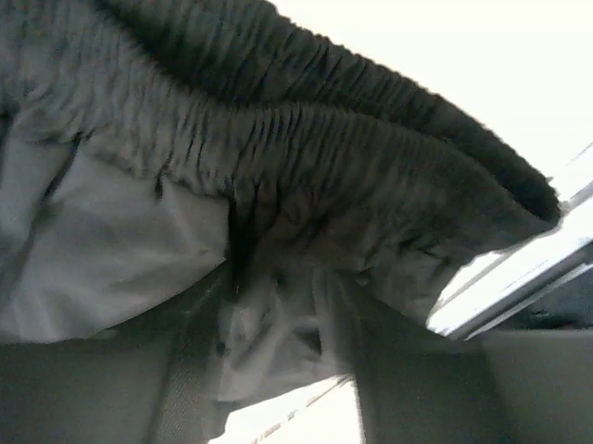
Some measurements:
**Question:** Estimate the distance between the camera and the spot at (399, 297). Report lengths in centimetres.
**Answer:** Approximately 14.6 cm.

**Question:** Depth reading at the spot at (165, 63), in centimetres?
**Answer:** About 11.3 cm.

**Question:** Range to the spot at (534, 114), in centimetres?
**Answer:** Maybe 12.7 cm.

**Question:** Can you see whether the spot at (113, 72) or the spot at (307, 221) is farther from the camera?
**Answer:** The spot at (307, 221) is the more distant one.

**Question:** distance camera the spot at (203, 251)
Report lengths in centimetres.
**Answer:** Somewhere near 13.7 cm.

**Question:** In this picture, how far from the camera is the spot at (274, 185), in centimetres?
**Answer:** 13.0 cm.

